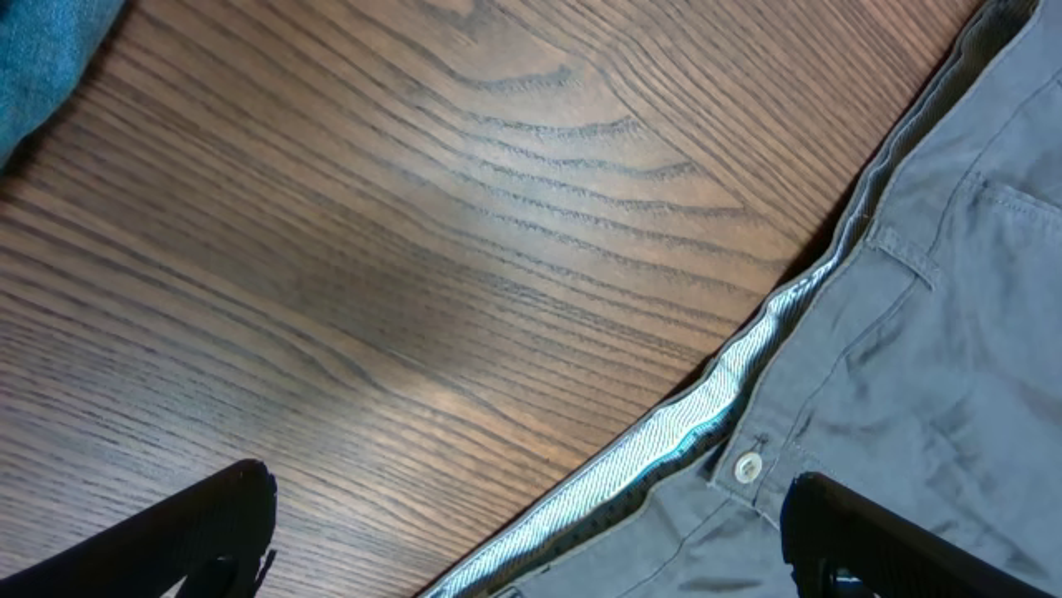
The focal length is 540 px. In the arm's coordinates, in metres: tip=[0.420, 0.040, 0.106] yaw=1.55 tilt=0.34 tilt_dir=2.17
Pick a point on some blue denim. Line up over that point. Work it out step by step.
Blue denim: at (53, 30)
Where the gripper would land: (445, 316)
Gap right in the image: about -0.096 m
Gap up in the image: about 0.086 m
Image right, in the arm's axes = (cos(yaw), sin(yaw)) = (cos(1.55), sin(1.55)) = (0.021, 1.000)
Image up, in the arm's axes = (-sin(yaw), cos(yaw)) = (-1.000, 0.021)
Move = gap right * image right + gap up * image up = -0.096 * (0.021, 1.000) + 0.086 * (-1.000, 0.021) = (-0.088, -0.094) m
Target = tip + move = (0.420, 0.040) + (-0.088, -0.094) = (0.332, -0.054) m
Length of the move = sqrt((-0.088)^2 + (-0.094)^2) = 0.129 m
Lined up already (within 0.02 m)? 0.129 >= 0.02, so no
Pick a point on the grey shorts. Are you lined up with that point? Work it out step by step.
Grey shorts: at (893, 389)
Where the gripper would land: (445, 316)
Gap right in the image: about 0.227 m
Gap up in the image: about -0.055 m
Image right, in the arm's axes = (cos(yaw), sin(yaw)) = (cos(1.55), sin(1.55)) = (0.021, 1.000)
Image up, in the arm's axes = (-sin(yaw), cos(yaw)) = (-1.000, 0.021)
Move = gap right * image right + gap up * image up = 0.227 * (0.021, 1.000) + (-0.055) * (-1.000, 0.021) = (0.060, 0.226) m
Target = tip + move = (0.420, 0.040) + (0.060, 0.226) = (0.480, 0.266) m
Length of the move = sqrt(0.060^2 + 0.226^2) = 0.234 m
Lined up (within 0.02 m)? 0.234 >= 0.02, so no
